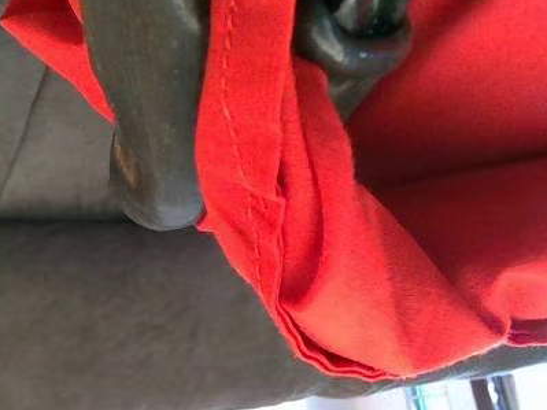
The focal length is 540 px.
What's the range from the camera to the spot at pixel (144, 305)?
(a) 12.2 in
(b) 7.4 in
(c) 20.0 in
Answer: c
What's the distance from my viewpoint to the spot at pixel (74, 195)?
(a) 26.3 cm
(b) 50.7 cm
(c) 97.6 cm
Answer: b
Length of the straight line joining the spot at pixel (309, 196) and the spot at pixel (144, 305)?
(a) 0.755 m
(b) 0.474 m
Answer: b
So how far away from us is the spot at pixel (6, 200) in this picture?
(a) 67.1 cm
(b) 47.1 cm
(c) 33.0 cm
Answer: b
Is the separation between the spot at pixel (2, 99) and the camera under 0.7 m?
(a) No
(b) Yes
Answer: b
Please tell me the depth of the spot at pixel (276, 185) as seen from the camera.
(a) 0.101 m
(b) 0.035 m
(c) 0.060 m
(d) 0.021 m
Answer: c
